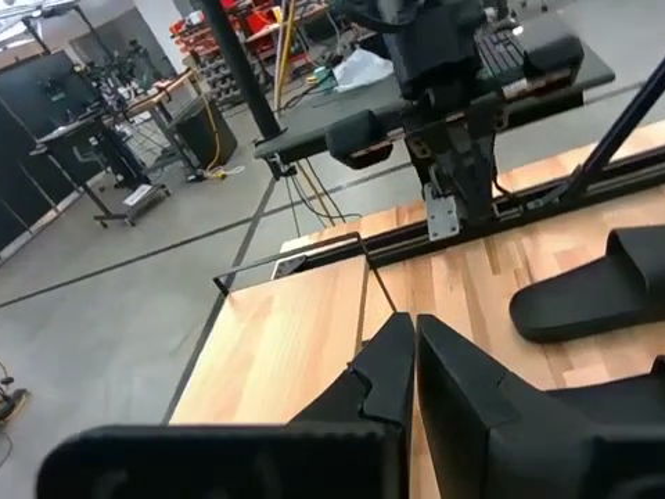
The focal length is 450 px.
Q: Depth to pixel (90, 103), please. Give it in centimetres. Leave out the unit.
A: 408.4
Q: Judging from the image, how far is pixel (140, 196) from pixel (90, 103) in centimetres? Leave out the unit.
A: 88.2
Q: Which is the more distant of pixel (557, 320) and pixel (140, 196)?
A: pixel (140, 196)
Q: Am I right that pixel (57, 440) is closer to the camera than pixel (557, 71), or not? Yes or no?
A: no
Q: Between pixel (316, 387) and pixel (463, 32), which is further from where the shot was taken?
A: pixel (316, 387)
